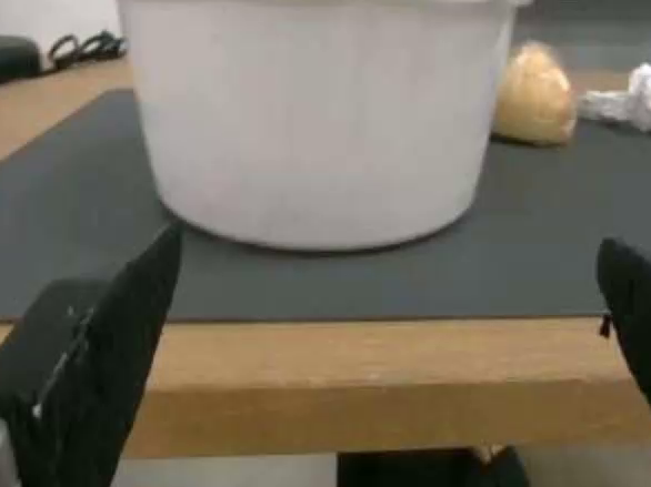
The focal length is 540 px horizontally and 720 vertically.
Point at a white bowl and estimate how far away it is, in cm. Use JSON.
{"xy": [319, 107], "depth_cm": 22.7}
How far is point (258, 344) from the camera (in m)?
0.205
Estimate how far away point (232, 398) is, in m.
0.191
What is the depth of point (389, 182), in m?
0.250
